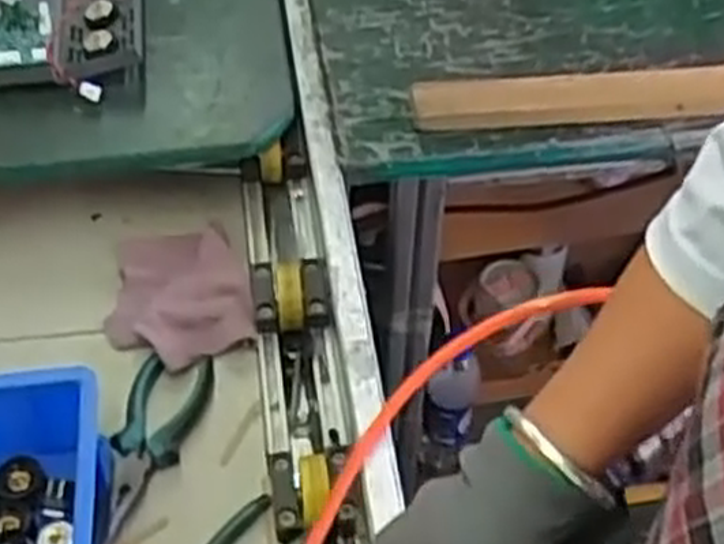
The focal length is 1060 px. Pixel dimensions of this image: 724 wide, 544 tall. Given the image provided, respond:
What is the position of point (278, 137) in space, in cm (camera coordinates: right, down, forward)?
(-6.5, -10.6, 82.9)

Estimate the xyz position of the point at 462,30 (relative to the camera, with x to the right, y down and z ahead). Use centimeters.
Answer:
(8.8, -20.9, 91.6)

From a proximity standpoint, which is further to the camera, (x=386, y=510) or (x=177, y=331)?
(x=177, y=331)

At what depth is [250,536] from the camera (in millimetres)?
687

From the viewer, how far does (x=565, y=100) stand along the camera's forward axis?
0.828 meters

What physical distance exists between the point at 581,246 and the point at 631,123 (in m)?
0.539

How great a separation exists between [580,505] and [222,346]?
1.220ft

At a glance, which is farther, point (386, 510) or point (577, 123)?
point (577, 123)

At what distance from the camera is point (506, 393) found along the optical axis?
141.8 centimetres

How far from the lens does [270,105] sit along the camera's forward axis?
842mm

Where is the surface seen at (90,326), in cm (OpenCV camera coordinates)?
(-20.4, 4.1, 79.4)

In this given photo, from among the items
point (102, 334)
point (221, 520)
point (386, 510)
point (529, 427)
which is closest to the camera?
point (529, 427)

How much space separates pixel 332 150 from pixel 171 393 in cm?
21.4

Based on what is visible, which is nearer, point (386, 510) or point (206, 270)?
point (386, 510)

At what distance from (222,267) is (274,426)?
0.147 m

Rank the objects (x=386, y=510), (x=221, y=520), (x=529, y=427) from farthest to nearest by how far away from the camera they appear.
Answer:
(x=221, y=520) > (x=386, y=510) > (x=529, y=427)

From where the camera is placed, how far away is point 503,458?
46.4 cm

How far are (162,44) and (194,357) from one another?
277mm

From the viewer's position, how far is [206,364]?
2.512 ft

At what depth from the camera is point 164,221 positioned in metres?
0.862

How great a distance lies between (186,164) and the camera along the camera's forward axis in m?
0.804

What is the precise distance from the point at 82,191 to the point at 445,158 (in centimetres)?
29.6

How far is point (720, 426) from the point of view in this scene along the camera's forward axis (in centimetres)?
32.2
